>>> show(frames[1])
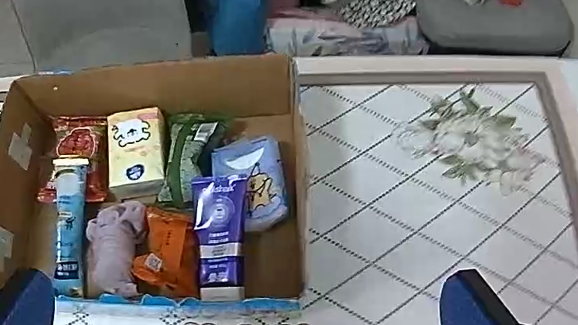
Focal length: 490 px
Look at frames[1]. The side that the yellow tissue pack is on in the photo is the left.
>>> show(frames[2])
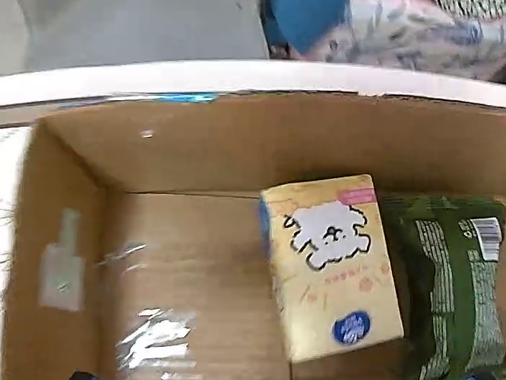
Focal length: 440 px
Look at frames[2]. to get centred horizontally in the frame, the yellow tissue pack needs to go left.
